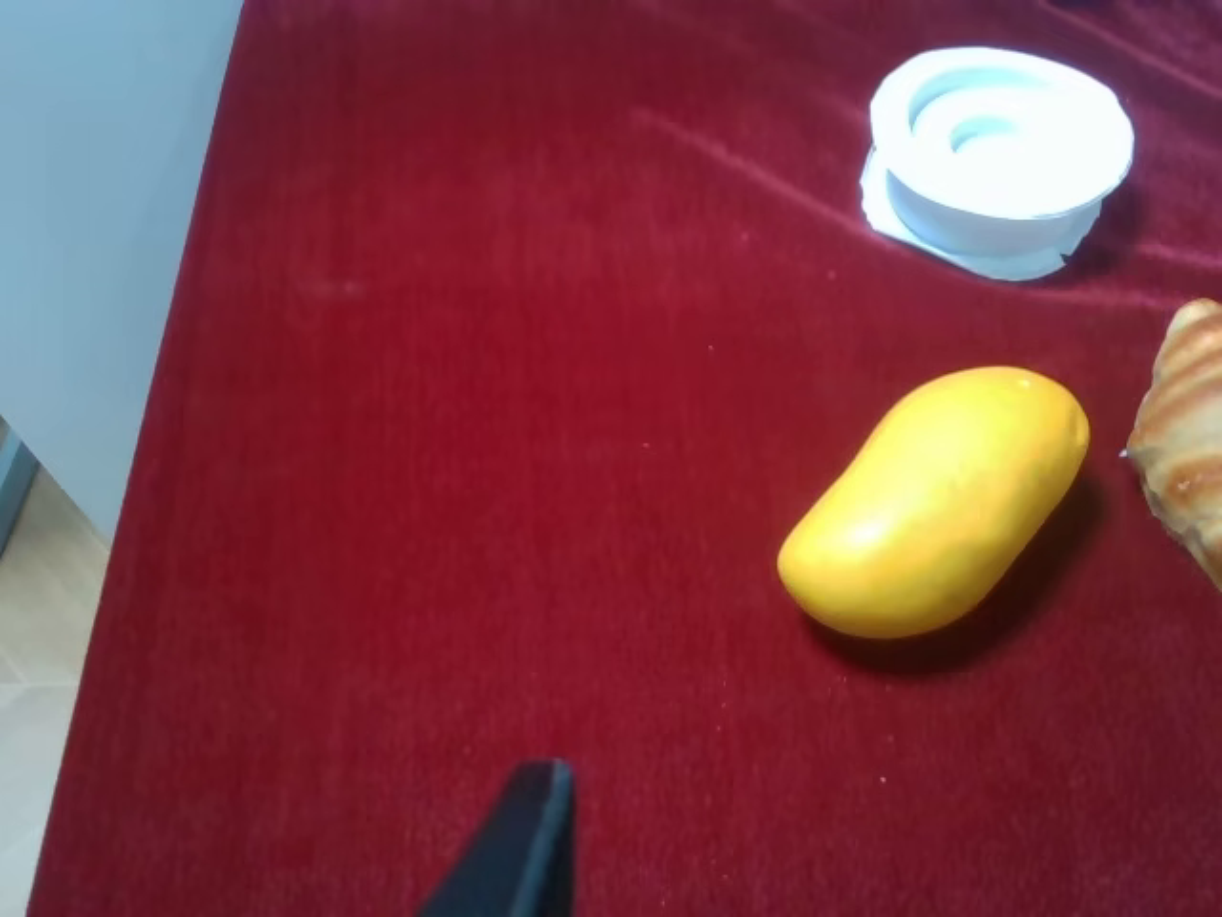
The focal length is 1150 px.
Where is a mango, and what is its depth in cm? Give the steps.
Pixel: (969, 463)
Opposite edges: (836, 629), (1041, 374)
Size in pixels = sqrt((1041 - 836)**2 + (629 - 374)**2) = 327 px
Actual size ~ 10.8 cm
Depth = focal length * actual size / size in pixels = 1150 * 10.8 / 327 = 38.0 cm
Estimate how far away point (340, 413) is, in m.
0.425
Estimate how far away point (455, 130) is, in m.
0.514
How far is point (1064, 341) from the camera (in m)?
0.448
